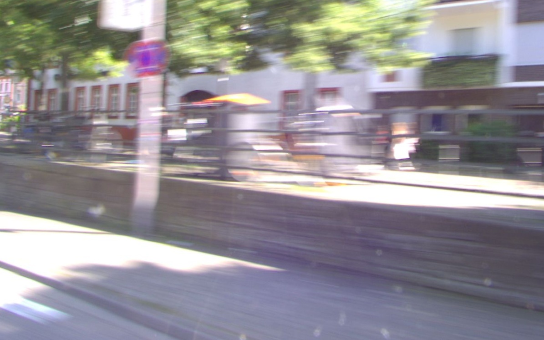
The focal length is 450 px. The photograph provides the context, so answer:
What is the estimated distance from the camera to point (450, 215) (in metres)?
4.33

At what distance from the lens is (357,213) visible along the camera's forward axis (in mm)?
4892

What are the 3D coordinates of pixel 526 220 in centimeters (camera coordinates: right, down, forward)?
(259, 49, 433)

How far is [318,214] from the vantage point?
5.26 meters

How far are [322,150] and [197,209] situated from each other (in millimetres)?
2020

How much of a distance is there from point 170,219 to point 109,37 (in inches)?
224

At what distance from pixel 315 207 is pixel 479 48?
1498 centimetres

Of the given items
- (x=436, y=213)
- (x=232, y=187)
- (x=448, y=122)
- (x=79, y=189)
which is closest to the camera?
(x=436, y=213)

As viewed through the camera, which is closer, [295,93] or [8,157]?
[8,157]

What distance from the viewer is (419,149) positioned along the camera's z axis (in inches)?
726

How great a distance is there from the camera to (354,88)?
2058cm

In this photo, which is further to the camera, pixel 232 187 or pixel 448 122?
pixel 448 122

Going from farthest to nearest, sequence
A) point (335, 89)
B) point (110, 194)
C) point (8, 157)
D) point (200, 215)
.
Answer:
point (335, 89)
point (8, 157)
point (110, 194)
point (200, 215)

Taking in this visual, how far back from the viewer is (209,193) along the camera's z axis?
654cm

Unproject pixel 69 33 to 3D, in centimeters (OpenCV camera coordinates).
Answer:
(-439, -287, 1018)

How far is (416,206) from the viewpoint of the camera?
505 cm

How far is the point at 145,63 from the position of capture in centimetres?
708

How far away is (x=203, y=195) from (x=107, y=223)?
242 centimetres

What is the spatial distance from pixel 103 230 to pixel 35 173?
144 inches

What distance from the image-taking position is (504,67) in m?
16.1

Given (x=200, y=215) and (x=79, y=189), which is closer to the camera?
(x=200, y=215)

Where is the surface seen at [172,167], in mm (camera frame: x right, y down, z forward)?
(-1905, -61, 8933)

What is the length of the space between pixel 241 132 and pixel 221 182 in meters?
0.89
